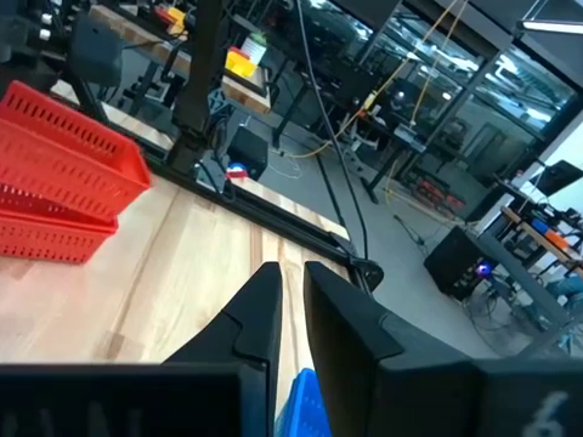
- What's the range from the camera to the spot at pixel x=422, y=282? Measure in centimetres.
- 353.8 cm.
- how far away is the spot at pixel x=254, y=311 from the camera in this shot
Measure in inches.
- 3.0 in.
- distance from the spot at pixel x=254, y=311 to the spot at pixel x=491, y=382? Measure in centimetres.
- 4.5 cm.
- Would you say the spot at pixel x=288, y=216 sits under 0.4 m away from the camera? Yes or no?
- No.
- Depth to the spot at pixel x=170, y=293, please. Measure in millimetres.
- 457 mm.
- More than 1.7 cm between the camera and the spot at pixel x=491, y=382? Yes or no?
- Yes.
